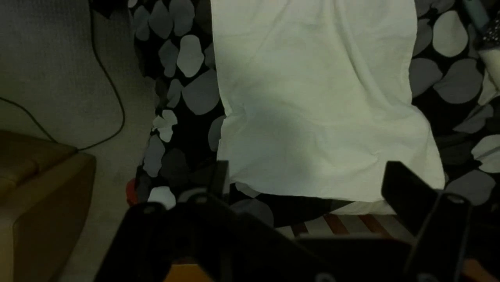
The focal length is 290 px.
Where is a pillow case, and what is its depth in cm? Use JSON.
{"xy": [320, 98], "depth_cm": 56.9}
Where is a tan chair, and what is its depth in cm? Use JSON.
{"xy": [42, 203], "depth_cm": 93.2}
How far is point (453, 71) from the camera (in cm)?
58.9
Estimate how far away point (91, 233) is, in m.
1.47
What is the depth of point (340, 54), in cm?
55.5
